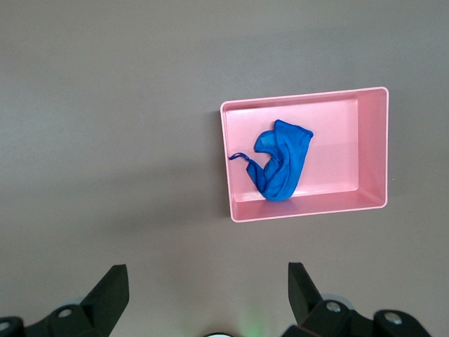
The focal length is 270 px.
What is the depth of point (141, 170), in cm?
63.3
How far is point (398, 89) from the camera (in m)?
0.602
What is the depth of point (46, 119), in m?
0.609
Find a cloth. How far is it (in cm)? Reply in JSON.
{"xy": [285, 143], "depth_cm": 60.0}
